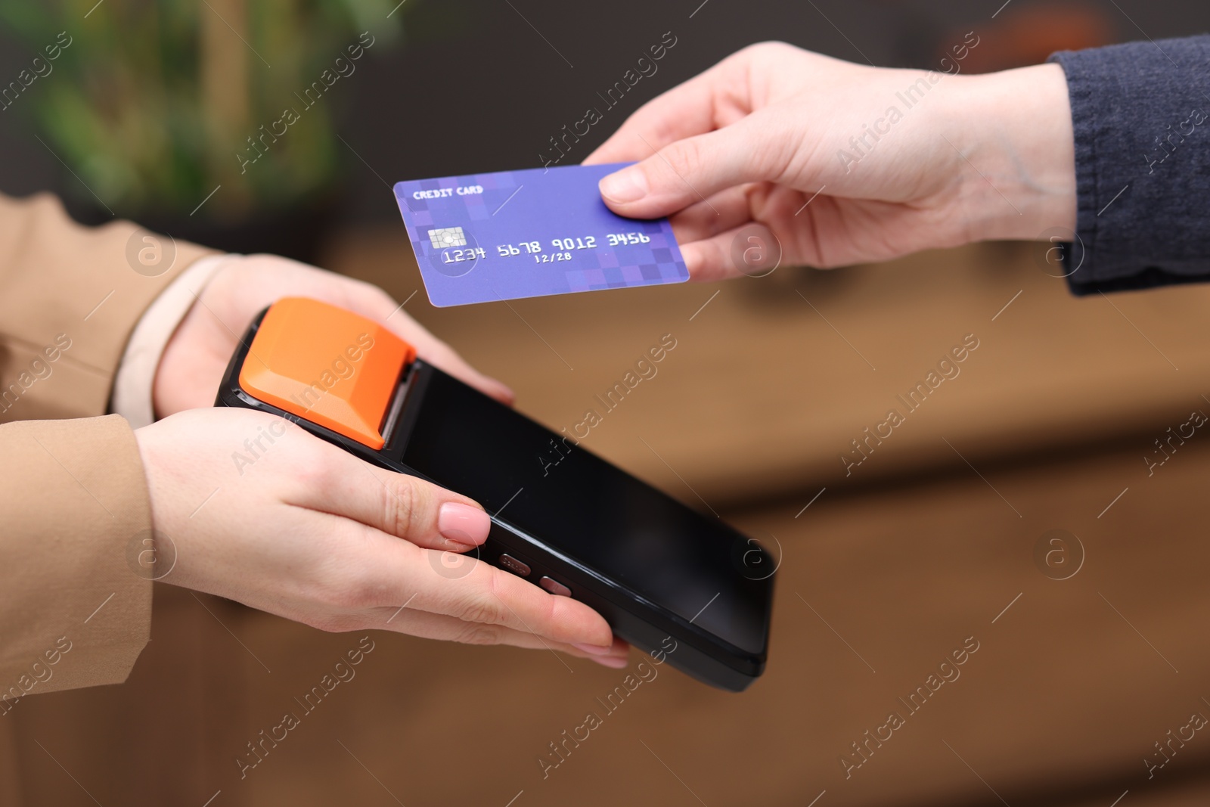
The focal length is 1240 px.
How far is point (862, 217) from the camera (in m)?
0.458
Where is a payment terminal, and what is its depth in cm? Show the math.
Location: (520, 491)
Edge pixels: (249, 327), (767, 641)
Apparent span = √((767 − 249)² + (641 − 327)²) = 606 px
True span ≈ 17.7 cm
Depth = focal length × true span / apparent span = 1240 × 17.7 / 606 = 36.2 cm
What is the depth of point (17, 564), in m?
0.311
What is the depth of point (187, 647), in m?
0.519
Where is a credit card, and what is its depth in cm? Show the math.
Location: (530, 236)
Edge pixels: (404, 224), (677, 248)
Apparent span = √((677 − 404)² + (248 − 224)²) = 274 px
True span ≈ 8.4 cm
Depth = focal length × true span / apparent span = 1240 × 8.4 / 274 = 38.0 cm
